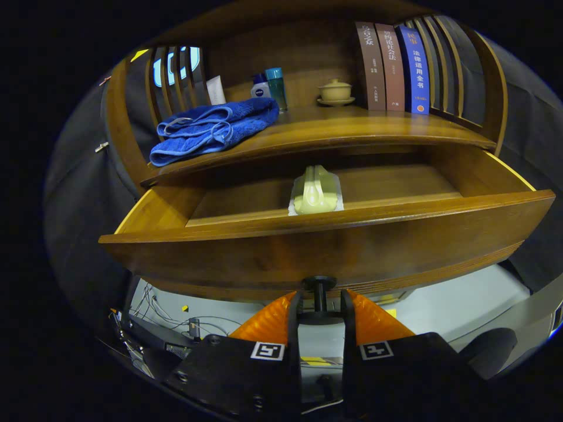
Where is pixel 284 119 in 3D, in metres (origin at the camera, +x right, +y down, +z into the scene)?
(-0.004, -0.198, 0.326)

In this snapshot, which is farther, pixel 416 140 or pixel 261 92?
pixel 261 92

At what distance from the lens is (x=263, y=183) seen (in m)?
0.360

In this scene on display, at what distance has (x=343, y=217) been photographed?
0.107 m

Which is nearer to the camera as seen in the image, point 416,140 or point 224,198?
point 416,140

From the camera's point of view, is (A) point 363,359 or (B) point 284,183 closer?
(A) point 363,359

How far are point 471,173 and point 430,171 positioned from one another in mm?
103

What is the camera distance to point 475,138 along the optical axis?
137 millimetres

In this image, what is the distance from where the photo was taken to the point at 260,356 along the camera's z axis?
53mm

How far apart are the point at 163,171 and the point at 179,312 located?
1117 mm

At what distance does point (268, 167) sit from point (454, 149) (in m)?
0.369

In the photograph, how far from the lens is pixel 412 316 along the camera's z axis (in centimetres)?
59.9

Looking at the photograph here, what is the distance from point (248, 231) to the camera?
11.8cm

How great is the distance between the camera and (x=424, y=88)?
8.26 inches

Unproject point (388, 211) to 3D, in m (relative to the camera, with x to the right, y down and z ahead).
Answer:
(0.063, 0.000, 0.101)

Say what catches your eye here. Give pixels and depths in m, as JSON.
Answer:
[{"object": "drawer", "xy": [325, 249], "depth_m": 0.114}, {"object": "desk", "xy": [354, 126], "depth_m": 0.211}]

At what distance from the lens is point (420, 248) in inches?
4.05

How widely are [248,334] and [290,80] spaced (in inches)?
22.33
